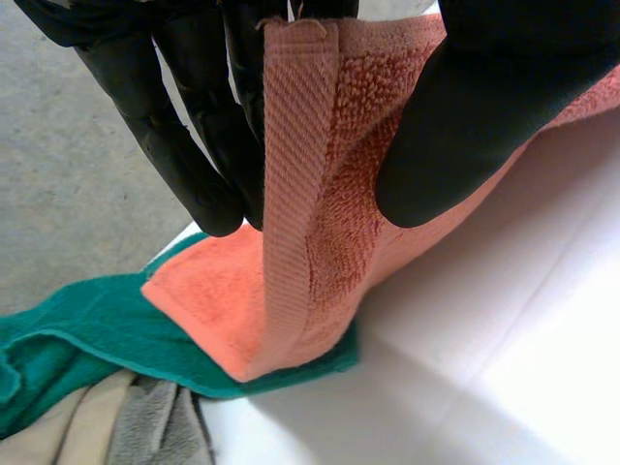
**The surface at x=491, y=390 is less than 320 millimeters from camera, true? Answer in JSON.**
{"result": true}

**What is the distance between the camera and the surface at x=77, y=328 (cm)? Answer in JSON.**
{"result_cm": 28.6}

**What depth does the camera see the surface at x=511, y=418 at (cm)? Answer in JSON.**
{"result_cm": 17.2}

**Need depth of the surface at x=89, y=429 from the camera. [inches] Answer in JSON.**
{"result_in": 10.0}

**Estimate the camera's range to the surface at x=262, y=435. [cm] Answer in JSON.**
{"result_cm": 23.7}

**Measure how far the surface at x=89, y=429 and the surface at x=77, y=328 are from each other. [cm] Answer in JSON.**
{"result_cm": 7.3}

